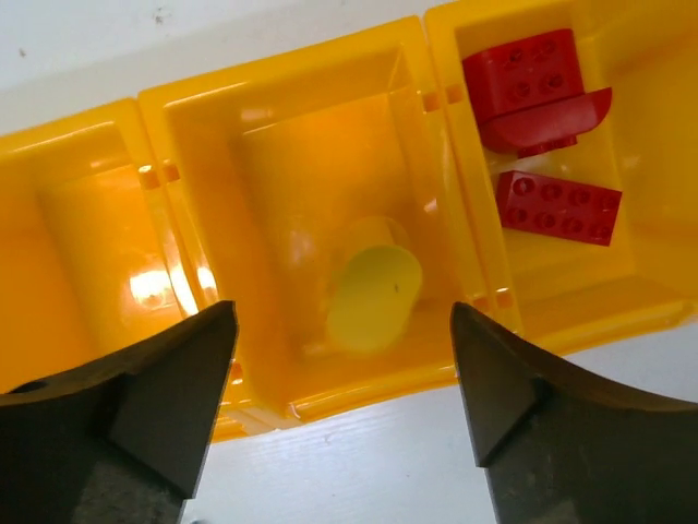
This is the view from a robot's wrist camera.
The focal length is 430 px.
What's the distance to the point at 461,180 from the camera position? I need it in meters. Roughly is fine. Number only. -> 0.18
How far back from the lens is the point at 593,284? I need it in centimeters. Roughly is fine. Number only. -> 26
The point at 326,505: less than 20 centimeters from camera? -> no
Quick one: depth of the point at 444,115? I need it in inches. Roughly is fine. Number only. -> 7
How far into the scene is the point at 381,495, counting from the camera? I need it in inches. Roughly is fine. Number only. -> 11
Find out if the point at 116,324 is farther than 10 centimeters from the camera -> yes
